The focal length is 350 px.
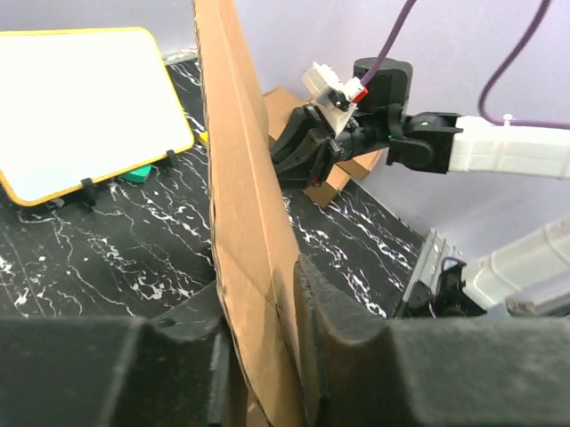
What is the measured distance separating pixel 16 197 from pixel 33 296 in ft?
0.412

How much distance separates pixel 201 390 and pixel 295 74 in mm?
867

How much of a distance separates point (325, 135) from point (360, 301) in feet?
1.125

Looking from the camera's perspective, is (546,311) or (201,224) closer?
(201,224)

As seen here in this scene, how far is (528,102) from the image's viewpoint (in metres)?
0.631

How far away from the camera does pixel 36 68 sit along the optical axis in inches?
17.95

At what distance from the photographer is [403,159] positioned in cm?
44.2

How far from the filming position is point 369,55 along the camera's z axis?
73.4cm

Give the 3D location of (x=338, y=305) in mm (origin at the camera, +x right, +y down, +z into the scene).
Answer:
(15, 23, 88)

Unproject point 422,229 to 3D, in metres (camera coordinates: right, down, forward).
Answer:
(0.352, 0.035, 0.851)

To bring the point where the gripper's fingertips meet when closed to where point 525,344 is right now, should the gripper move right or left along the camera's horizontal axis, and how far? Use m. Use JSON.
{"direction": "right", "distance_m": 0.025}

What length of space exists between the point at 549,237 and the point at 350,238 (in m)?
0.336

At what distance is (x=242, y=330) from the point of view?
8.2 centimetres

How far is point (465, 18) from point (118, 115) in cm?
62.3

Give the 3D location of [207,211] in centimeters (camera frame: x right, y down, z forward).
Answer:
(-12.0, -0.8, 59.3)

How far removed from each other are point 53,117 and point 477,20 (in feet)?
2.325

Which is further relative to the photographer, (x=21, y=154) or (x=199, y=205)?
(x=199, y=205)

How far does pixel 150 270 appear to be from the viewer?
48.7cm

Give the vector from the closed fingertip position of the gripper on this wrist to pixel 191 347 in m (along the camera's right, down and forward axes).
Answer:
(-0.011, 0.001, -0.097)

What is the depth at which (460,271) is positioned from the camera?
565 millimetres

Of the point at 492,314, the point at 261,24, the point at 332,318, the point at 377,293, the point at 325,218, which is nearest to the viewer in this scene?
the point at 332,318

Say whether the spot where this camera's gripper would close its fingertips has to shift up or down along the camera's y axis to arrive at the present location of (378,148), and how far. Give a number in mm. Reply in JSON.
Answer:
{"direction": "up", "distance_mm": 112}

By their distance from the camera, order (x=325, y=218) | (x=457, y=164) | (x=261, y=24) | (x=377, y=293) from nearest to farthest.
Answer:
(x=457, y=164) < (x=377, y=293) < (x=325, y=218) < (x=261, y=24)

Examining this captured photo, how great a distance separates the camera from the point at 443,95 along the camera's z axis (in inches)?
27.55

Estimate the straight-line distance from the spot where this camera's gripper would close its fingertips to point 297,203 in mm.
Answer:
556

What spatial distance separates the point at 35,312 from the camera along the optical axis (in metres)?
0.397

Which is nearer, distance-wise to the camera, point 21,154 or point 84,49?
point 21,154
